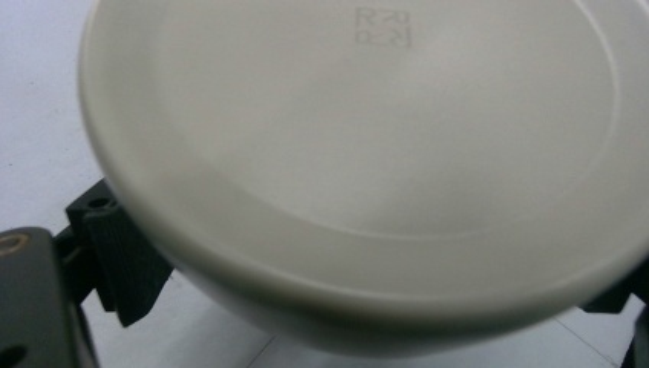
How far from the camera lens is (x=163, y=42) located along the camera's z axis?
0.272 feet

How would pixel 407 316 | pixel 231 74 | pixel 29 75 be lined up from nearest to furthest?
pixel 407 316, pixel 231 74, pixel 29 75

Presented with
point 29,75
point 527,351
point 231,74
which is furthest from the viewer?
point 29,75

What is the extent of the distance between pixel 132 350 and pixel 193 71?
0.11 m

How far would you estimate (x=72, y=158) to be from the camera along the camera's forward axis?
0.535 feet

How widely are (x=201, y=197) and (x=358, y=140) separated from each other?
0.116ft

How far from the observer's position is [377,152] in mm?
73

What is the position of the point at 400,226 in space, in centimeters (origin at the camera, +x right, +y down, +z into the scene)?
(1.5, 0.8, 6.7)

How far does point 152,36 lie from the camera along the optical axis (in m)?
0.08

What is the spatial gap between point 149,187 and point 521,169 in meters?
0.08

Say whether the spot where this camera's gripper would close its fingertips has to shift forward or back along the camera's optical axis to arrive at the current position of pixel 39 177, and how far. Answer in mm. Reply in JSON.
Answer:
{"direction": "forward", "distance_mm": 50}

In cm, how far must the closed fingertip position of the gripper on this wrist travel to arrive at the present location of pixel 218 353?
8.5

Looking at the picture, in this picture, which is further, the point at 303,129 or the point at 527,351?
the point at 527,351

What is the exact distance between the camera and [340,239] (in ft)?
0.21

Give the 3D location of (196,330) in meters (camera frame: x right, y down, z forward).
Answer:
(-0.050, 0.057, 0.130)

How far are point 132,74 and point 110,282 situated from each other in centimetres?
4.9

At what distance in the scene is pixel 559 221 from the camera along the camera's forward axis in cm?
6.8

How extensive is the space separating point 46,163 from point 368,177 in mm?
172

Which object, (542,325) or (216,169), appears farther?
(542,325)

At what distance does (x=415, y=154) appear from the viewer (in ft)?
0.24

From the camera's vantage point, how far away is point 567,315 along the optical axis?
0.441 ft

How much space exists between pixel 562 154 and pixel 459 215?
3.0 centimetres

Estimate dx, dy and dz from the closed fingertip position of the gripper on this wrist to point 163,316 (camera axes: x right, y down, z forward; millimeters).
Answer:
(-69, 57, 24)

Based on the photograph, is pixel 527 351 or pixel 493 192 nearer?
pixel 493 192

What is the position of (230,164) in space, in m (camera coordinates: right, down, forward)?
(-0.020, -0.004, 0.070)

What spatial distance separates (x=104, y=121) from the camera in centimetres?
7.2

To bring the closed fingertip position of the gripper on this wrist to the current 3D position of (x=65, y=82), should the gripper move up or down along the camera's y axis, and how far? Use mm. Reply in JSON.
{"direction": "up", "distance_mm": 53}
